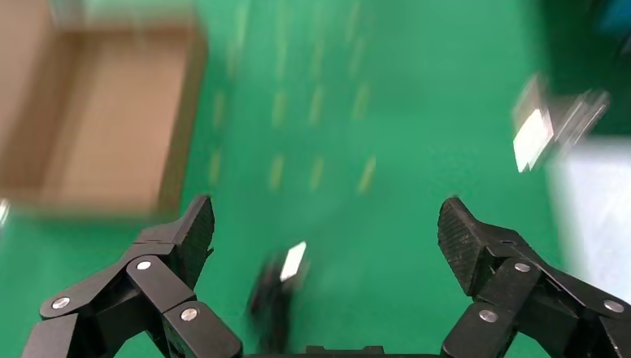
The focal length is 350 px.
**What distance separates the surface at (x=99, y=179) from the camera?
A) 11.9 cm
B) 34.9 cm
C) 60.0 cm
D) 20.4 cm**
B)

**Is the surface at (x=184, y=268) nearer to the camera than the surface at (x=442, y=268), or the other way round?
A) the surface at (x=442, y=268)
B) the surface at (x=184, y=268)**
B)

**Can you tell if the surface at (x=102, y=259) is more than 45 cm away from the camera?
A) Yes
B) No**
B)

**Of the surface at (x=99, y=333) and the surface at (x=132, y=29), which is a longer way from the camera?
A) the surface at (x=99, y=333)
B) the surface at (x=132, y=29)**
B)

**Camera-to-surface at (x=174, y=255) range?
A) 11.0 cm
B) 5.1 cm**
A)

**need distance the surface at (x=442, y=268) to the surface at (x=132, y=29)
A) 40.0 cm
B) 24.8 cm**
A)

